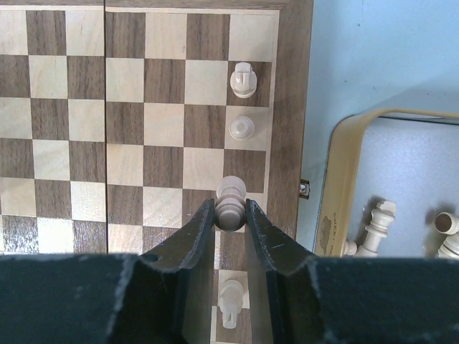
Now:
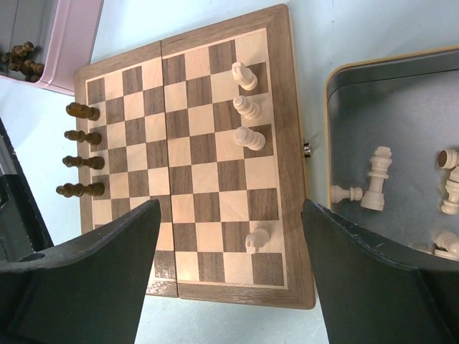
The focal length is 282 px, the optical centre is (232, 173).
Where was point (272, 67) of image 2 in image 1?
[279, 71]
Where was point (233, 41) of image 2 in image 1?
[227, 16]
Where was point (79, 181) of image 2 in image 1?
out of view
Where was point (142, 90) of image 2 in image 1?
[65, 54]
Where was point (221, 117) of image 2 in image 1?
[196, 127]
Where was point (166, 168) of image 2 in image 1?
[101, 185]
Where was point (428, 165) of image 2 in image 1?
[424, 224]
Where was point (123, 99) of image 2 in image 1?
[28, 61]
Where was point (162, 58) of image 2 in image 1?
[105, 9]
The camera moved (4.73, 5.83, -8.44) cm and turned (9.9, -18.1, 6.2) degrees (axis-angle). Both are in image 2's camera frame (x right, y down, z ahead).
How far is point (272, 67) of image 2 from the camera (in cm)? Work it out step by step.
Match in image 1: (279, 71)
Lens distortion: small
Without the rotation = (279, 71) rotated by (-9.9, 18.1, -6.2) degrees = (364, 107)
Parallax in x = 364 - 272 = 92 px
Pixels from centre = 364 - 232 = 132 px
Depth = (focal length * move right - pixels from centre * move ahead) / parallax = (282 * 4.73 - 132 * (-8.44)) / 92 = (1333.86 - (-1114.08)) / 92 = 2447.94 / 92 = 26.6 cm
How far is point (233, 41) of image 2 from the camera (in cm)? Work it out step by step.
Match in image 1: (227, 16)
Lens distortion: small
Without the rotation = (227, 16) rotated by (-9.9, 18.1, -6.2) degrees = (301, 67)
Parallax in x = 301 - 233 = 68 px
Pixels from centre = 301 - 232 = 69 px
Depth = (focal length * move right - pixels from centre * move ahead) / parallax = (282 * 4.73 - 69 * (-8.44)) / 68 = (1333.86 - (-582.36)) / 68 = 1916.22 / 68 = 28.2 cm
